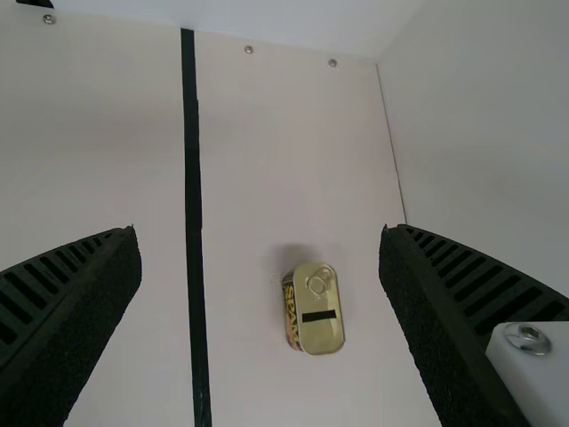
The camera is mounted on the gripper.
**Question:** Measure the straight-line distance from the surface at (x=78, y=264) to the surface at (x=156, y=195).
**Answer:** around 34.3 centimeters

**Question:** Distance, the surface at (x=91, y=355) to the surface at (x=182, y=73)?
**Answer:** around 45.9 centimeters

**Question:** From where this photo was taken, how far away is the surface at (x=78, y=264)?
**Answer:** around 9.1 centimeters

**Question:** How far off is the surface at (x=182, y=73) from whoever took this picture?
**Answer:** around 47.3 centimeters

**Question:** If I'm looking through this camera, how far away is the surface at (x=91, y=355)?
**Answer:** around 8.3 centimeters

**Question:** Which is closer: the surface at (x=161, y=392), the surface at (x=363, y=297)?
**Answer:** the surface at (x=161, y=392)

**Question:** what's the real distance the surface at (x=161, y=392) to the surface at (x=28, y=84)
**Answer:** around 38.1 centimeters

